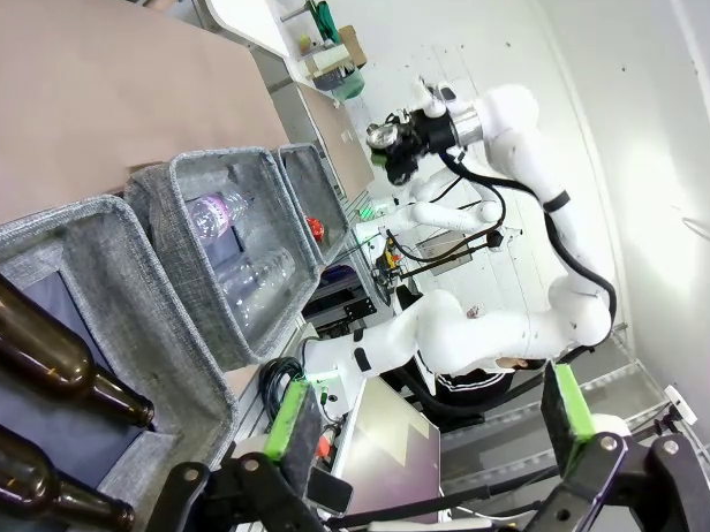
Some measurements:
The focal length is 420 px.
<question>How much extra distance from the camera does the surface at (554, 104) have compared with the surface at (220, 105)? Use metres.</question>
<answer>approx. 2.15 m</answer>
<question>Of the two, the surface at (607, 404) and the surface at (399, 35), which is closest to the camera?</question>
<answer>the surface at (607, 404)</answer>
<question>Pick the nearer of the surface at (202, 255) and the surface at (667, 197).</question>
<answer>the surface at (202, 255)</answer>
